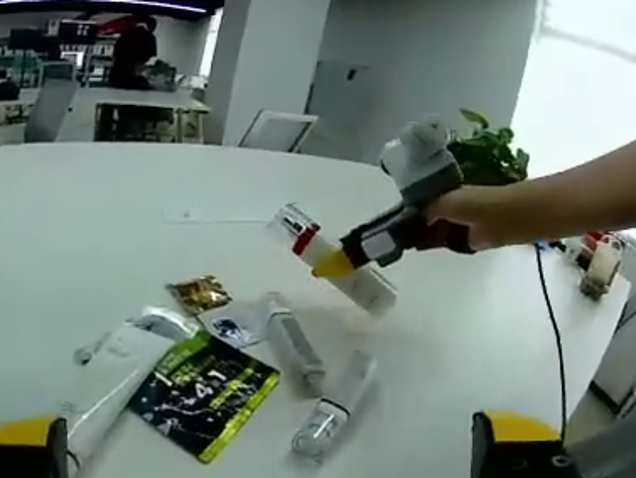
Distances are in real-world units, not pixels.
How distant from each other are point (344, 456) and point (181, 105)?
8.457 ft

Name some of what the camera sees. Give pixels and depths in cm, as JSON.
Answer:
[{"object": "white round table", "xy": [61, 242], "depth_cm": 40.7}]

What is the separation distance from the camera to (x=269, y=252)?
1.791 feet

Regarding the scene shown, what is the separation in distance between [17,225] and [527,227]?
2.188 feet

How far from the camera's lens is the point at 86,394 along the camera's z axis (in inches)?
8.05

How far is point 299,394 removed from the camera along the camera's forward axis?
306 mm

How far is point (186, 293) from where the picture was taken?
1.283 ft

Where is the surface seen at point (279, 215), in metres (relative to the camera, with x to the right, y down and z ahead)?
(-0.045, -0.028, 0.416)

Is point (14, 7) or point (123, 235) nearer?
point (123, 235)

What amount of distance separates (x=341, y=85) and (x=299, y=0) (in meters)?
1.178

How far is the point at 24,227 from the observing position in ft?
1.333

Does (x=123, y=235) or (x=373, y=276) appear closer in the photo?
(x=373, y=276)

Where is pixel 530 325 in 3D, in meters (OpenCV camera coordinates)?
(0.398, 0.150, 0.560)

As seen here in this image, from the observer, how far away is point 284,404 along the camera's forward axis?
29.0 cm

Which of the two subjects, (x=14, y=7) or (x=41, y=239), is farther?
(x=14, y=7)

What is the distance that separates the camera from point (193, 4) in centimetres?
514.9

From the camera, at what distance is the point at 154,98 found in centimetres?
246.4

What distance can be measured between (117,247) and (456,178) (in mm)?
433
